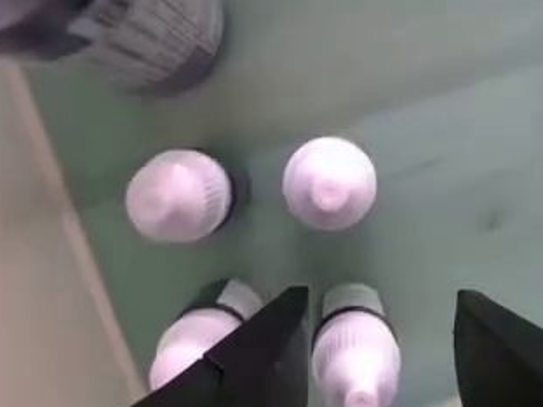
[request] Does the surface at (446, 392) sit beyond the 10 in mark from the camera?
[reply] no
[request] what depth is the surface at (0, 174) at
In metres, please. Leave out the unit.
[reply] 0.149
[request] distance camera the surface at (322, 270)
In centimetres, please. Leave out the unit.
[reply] 14.3
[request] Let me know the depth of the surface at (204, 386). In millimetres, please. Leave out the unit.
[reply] 67
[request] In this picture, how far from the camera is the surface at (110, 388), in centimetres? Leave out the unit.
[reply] 15.2
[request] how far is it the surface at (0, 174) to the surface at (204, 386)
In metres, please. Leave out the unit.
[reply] 0.105
